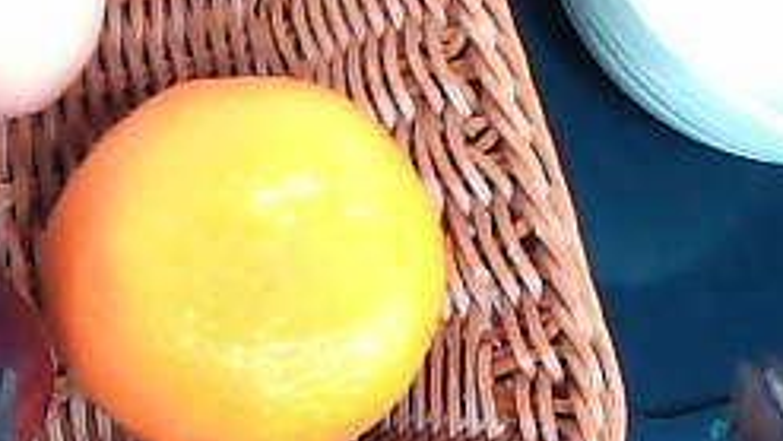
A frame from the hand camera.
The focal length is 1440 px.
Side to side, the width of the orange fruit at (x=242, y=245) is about 7.4 centimetres.
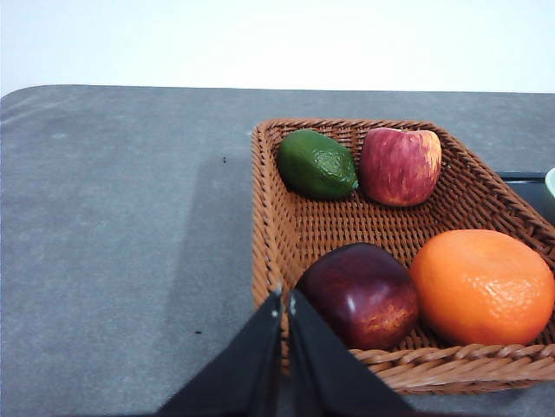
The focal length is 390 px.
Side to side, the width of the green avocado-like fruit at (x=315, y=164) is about 5.7 centimetres.
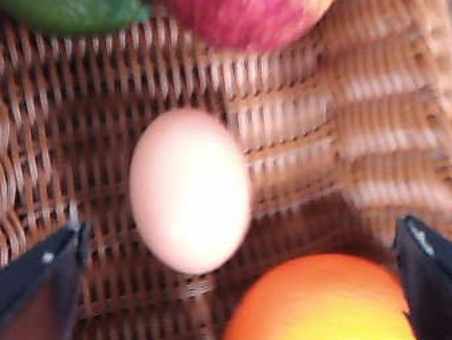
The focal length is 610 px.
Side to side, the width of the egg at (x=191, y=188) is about 4.3 centimetres.
